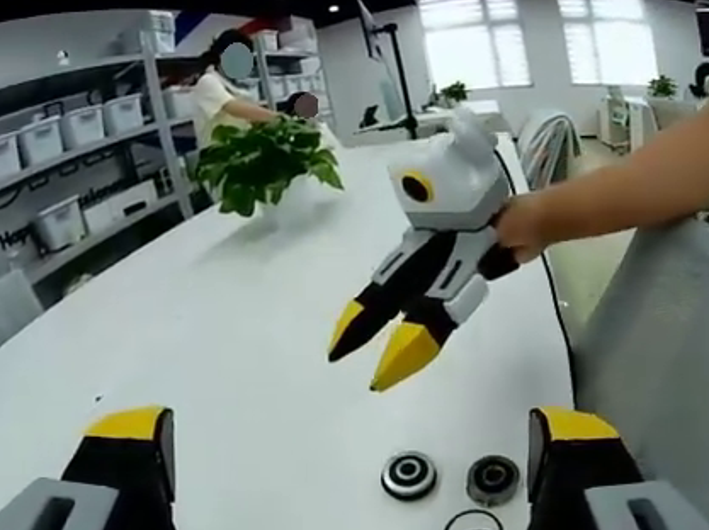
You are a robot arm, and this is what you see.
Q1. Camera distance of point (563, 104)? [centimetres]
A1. 449.7 centimetres.

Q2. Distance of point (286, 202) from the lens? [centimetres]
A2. 89.0 centimetres.

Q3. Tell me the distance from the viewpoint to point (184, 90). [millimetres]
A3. 2363 millimetres.

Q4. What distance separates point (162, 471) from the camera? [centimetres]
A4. 7.6 centimetres.

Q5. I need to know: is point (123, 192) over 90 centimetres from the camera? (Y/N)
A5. Y.

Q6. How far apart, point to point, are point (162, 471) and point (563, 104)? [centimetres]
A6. 606.7 centimetres.

